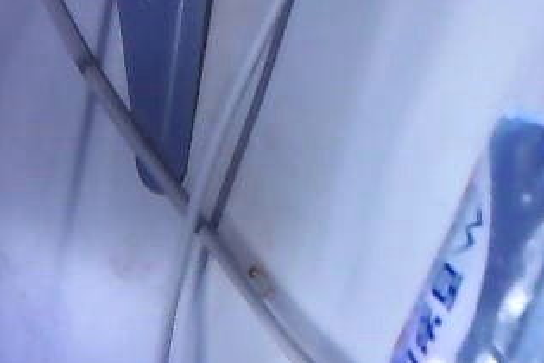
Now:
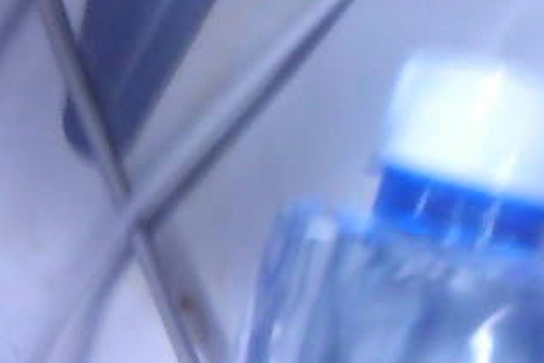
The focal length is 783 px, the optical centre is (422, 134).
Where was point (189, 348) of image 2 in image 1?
[259, 301]
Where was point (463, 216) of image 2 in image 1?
moved
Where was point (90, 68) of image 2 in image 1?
[142, 125]
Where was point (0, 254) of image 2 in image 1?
[126, 282]
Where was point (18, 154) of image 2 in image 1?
[116, 206]
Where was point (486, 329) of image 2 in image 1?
moved
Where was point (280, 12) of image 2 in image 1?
[249, 32]
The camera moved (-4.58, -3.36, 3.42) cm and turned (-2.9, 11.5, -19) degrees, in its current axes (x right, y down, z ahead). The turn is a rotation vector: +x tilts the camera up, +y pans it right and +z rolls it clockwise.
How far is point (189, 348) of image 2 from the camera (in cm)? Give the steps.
Match in image 1: (259, 301)
Lens distortion: small
With the camera's turn undone = (259, 301) rotated by (2.9, -11.5, 19) degrees = (47, 178)
Parallax in y = 178 - 348 = -170 px
Pixels from centre = 178 - 134 = 44 px
Depth = (focal length * move down - pixels from centre * move ahead) / parallax = (783 * (-3.36) - 44 * 3.42) / (-170) = (-2630.88 - 150.48) / (-170) = -2781.36 / (-170) = 16.4 cm
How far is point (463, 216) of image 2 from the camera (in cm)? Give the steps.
Match in image 1: it moved, so can't triangulate
Depth ≈ 14.1 cm
